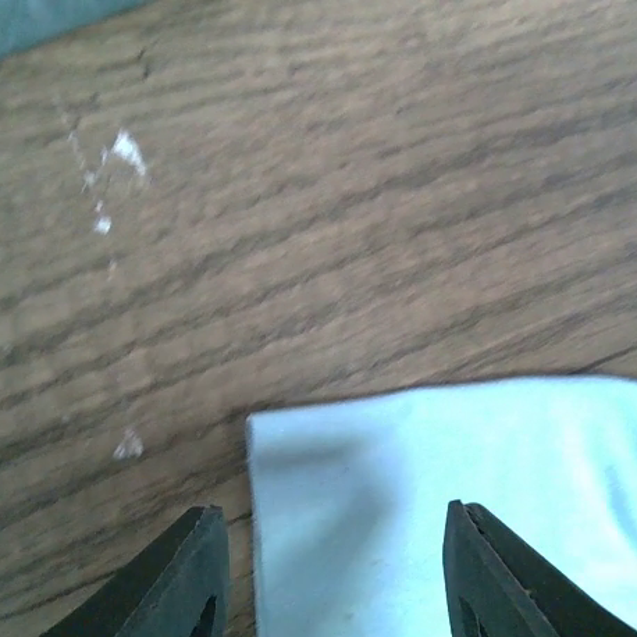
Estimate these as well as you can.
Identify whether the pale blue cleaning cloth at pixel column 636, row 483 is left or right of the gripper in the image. Hmm, right.
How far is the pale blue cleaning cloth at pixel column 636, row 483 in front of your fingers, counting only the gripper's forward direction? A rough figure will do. Estimated 0.03m.
